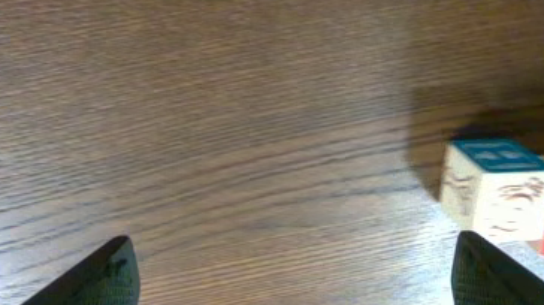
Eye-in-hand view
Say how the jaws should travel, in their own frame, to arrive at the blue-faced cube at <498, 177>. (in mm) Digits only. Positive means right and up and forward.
75, -37, 77
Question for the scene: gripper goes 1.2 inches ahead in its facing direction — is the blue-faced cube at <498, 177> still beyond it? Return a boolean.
true
